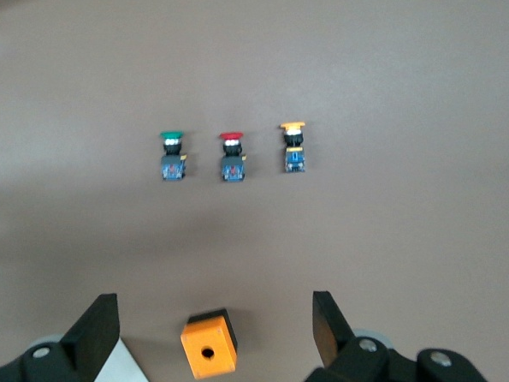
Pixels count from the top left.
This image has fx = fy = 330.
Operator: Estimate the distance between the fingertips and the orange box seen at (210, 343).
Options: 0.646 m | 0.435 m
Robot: 0.435 m
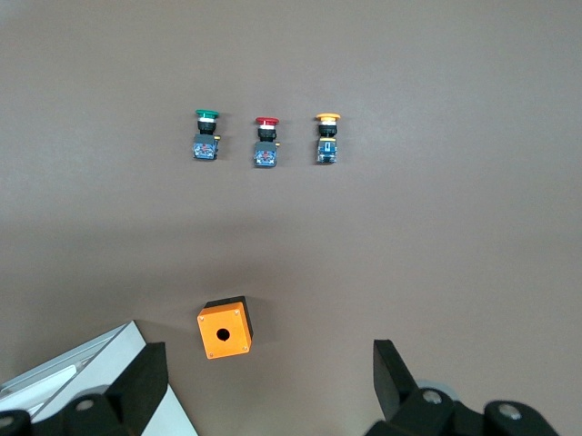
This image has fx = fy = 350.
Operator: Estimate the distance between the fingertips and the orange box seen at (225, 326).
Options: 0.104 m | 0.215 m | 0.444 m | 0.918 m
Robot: 0.444 m
